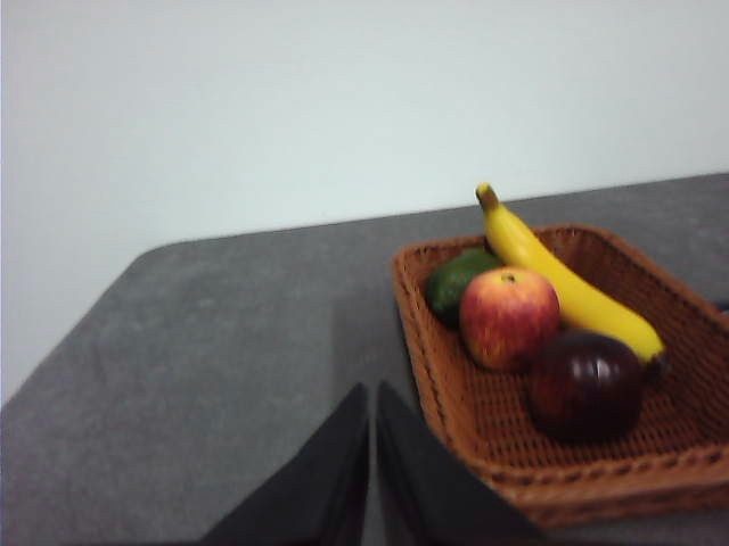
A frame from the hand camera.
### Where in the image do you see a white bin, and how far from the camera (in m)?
no white bin visible

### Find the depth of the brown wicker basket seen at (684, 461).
approx. 0.220 metres

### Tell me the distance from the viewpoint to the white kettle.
no white kettle visible

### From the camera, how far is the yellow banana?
approx. 0.390 metres

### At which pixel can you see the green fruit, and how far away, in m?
(457, 281), 0.410 metres

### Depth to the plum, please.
approx. 0.279 metres

